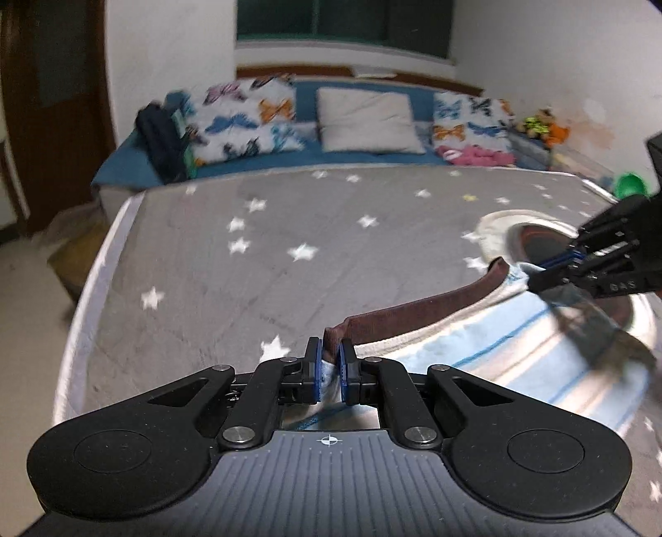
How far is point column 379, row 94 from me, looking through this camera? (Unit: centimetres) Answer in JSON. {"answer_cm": 165}
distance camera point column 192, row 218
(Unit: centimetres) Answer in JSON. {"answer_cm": 36}
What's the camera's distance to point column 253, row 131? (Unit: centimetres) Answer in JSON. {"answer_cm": 143}
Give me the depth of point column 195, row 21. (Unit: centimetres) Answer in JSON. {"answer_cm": 121}
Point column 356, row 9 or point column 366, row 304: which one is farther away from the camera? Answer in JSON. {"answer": "point column 356, row 9"}
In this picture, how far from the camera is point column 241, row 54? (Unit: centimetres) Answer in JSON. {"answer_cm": 182}
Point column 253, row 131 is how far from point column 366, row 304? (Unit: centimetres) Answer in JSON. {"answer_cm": 144}
